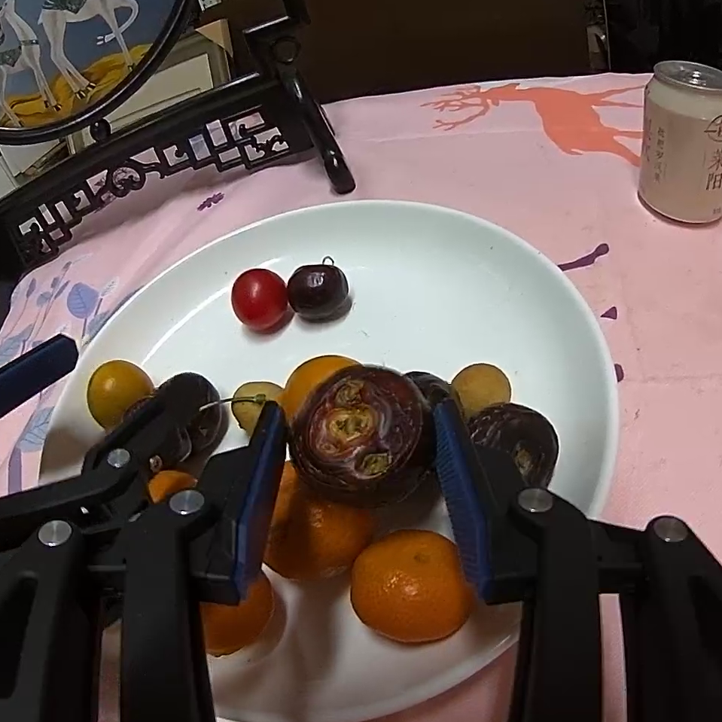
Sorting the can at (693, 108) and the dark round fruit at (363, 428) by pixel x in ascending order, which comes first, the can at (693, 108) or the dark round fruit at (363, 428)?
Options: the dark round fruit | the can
the dark round fruit
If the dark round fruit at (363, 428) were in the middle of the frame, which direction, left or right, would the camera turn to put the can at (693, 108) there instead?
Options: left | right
right
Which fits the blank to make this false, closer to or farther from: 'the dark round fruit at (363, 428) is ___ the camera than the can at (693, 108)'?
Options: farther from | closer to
farther from
